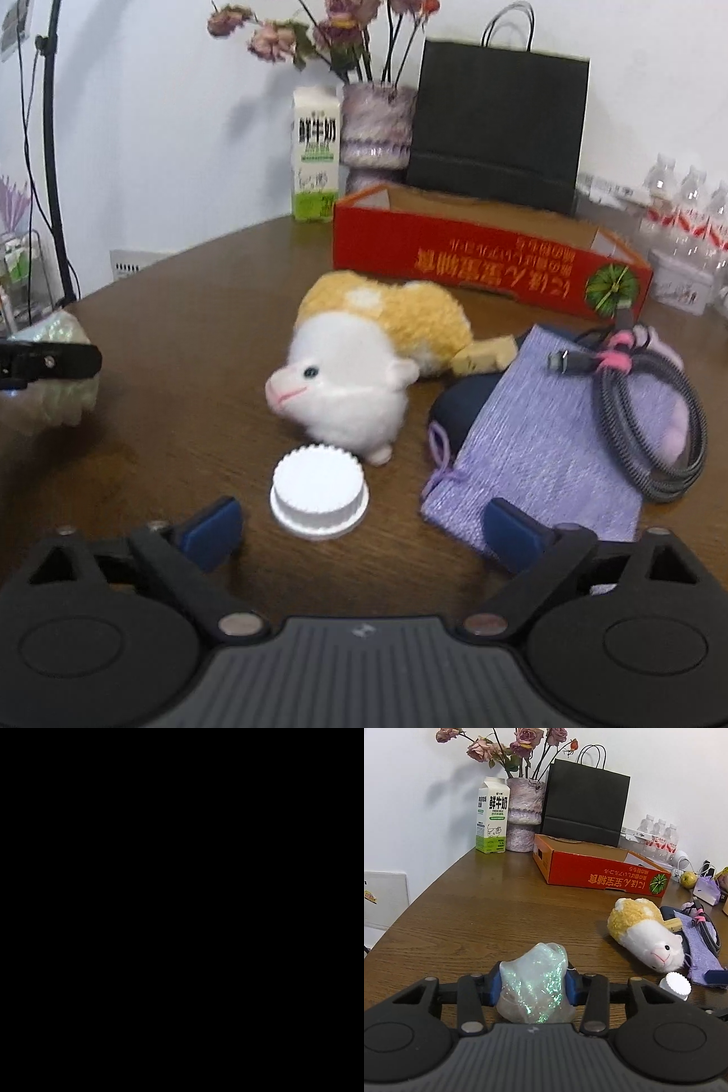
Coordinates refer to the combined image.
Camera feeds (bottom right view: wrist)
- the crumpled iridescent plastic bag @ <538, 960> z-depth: 5.2 in
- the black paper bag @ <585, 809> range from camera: 23.8 in
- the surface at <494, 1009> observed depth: 6.0 in
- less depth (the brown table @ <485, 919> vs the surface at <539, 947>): the surface at <539, 947>
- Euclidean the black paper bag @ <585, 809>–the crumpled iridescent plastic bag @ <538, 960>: 23.8 in
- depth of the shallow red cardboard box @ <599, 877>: 17.3 in
